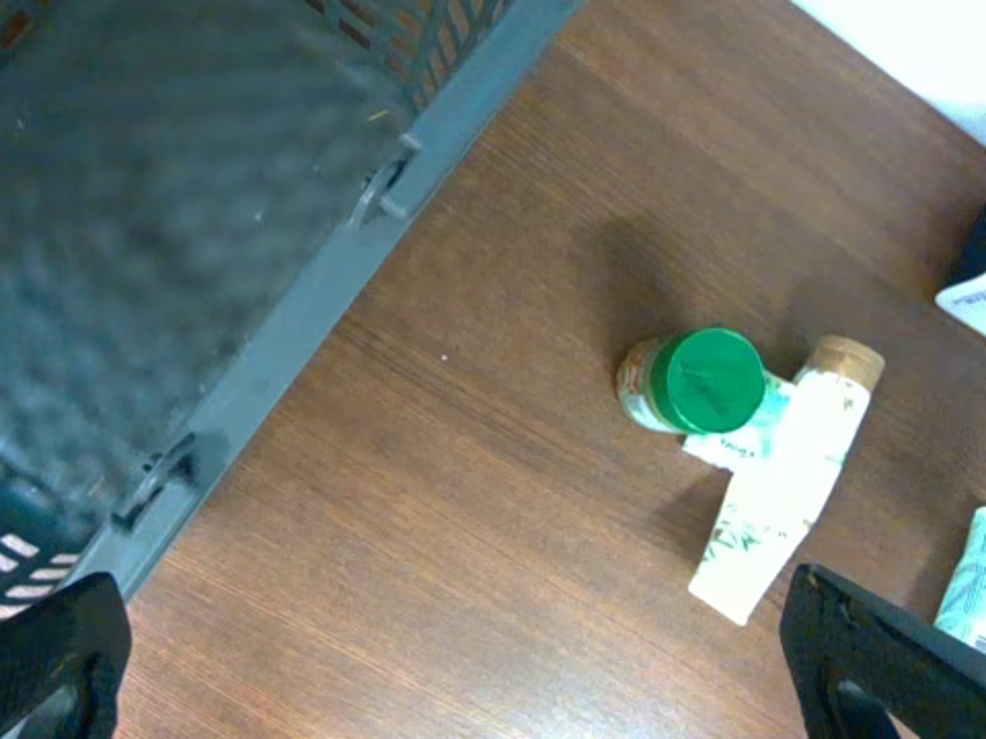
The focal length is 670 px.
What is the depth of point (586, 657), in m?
0.473
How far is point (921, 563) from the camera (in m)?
0.519
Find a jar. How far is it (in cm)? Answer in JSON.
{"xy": [693, 380], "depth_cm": 40.6}
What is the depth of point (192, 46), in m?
0.450
